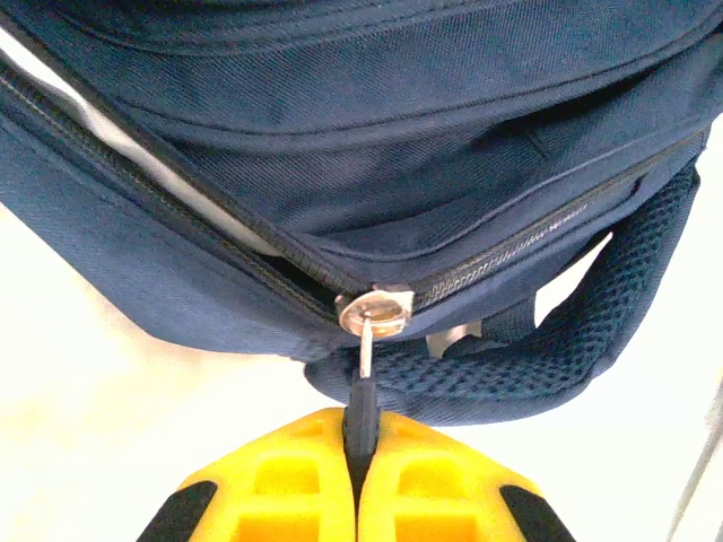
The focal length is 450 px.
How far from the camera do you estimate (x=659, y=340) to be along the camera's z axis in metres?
0.23

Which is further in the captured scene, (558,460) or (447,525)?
(558,460)

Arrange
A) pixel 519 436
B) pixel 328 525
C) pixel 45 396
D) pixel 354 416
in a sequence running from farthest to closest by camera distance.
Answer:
1. pixel 519 436
2. pixel 45 396
3. pixel 354 416
4. pixel 328 525

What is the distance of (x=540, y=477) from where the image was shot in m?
0.19

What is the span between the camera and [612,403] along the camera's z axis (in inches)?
8.49

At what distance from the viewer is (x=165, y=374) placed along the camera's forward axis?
15.2 cm

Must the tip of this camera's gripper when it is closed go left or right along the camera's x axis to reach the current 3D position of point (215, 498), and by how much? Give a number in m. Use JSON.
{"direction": "left", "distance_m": 0.020}

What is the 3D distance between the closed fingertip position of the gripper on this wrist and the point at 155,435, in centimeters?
8.8

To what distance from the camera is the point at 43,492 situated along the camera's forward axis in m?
0.13

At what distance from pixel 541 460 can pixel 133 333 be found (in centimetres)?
17.6

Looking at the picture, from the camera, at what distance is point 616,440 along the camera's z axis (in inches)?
8.35

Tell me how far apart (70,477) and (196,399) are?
0.04 metres

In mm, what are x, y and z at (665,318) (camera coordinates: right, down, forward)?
(169, 24, 239)

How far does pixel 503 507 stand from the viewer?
5.8cm

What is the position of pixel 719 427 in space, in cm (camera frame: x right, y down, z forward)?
(19.4, 8.1, 23.3)

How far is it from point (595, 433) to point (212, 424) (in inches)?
6.86

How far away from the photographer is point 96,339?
14.7 cm

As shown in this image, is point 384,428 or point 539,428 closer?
point 384,428

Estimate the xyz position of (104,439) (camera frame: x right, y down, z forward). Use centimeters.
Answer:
(-8.1, 5.3, 14.2)

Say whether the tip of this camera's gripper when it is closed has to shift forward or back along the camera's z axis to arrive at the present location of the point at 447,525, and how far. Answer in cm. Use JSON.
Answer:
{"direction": "back", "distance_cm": 3.5}

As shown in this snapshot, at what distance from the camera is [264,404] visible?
161mm

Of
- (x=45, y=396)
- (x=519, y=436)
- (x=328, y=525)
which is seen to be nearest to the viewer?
(x=328, y=525)

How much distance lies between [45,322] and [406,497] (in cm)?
13.6

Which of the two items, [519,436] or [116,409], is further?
[519,436]

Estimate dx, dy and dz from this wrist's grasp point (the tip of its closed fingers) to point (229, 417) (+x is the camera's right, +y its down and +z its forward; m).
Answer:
(-0.045, 0.016, 0.062)

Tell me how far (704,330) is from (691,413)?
4.9 cm

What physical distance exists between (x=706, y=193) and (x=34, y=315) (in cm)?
35.2
